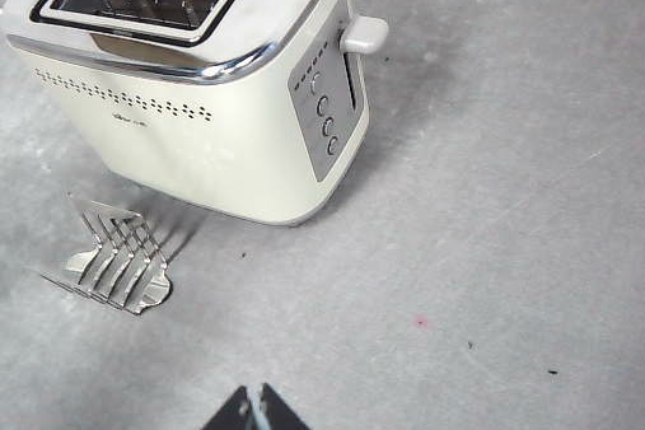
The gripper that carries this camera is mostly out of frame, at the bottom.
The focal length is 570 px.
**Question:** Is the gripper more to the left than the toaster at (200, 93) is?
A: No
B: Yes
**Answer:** A

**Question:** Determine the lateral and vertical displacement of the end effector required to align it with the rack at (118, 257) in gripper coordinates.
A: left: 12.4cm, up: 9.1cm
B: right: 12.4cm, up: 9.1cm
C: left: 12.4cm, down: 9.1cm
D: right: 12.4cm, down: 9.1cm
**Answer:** C

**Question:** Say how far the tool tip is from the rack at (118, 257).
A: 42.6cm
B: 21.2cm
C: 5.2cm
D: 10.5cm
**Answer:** A

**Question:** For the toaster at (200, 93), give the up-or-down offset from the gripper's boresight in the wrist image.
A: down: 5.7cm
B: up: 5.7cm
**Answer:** B

